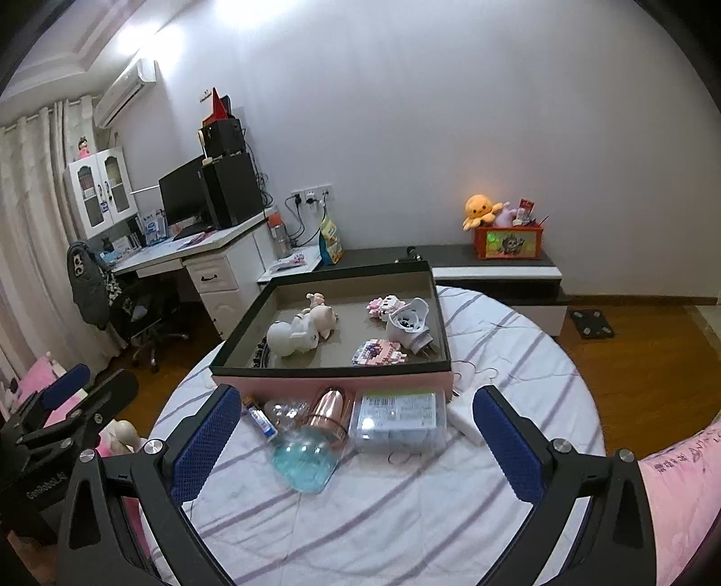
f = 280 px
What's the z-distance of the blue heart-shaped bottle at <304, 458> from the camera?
24.0 centimetres.

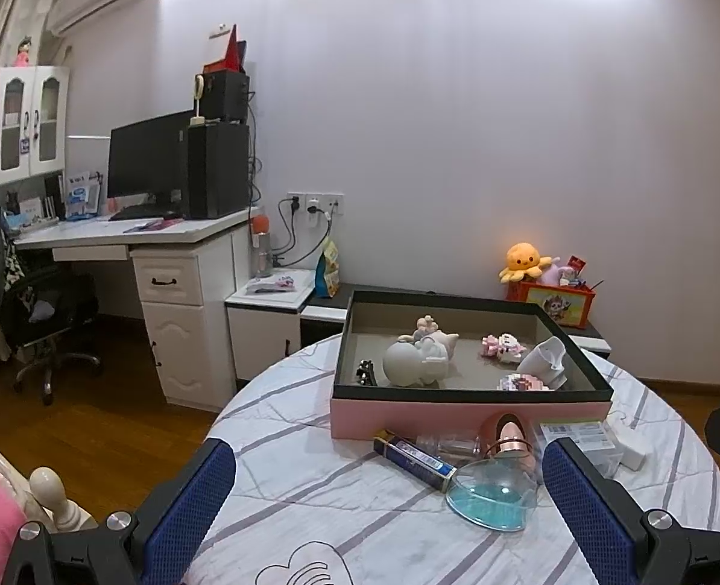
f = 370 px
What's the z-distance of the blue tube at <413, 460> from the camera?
28.0 centimetres.

